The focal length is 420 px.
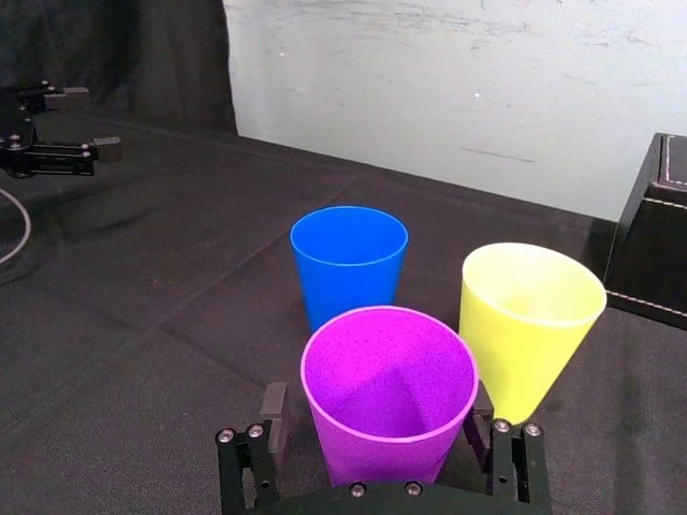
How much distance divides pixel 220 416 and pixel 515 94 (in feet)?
2.053

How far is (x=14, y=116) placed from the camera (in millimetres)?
313

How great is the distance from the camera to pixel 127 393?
0.785 feet

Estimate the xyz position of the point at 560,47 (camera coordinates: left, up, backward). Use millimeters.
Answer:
(-295, 301, -581)

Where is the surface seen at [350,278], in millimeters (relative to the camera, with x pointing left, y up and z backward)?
(-1, -7, -211)

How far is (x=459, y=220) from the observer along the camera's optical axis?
415 millimetres

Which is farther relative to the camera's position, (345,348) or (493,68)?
(493,68)

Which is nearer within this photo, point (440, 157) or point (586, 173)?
point (586, 173)

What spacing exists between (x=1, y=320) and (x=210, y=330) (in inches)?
5.78

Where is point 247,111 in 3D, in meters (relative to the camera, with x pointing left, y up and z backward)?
(0.226, 0.347, -0.951)

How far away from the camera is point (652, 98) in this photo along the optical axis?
1.814 feet

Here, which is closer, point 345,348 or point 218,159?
point 345,348

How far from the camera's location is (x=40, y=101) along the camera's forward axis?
1.155ft

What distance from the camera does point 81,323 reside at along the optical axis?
28.8 cm

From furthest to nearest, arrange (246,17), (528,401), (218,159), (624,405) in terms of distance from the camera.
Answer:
(246,17) > (218,159) > (624,405) > (528,401)

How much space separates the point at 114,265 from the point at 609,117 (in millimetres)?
645

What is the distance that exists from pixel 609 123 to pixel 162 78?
0.779 meters

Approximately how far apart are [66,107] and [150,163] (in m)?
0.170

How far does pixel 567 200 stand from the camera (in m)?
0.672

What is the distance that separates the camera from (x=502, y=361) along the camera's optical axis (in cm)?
19.3

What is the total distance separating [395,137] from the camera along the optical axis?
2.573 ft

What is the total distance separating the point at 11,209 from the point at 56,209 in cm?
4.3

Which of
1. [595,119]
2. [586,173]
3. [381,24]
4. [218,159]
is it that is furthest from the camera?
[381,24]
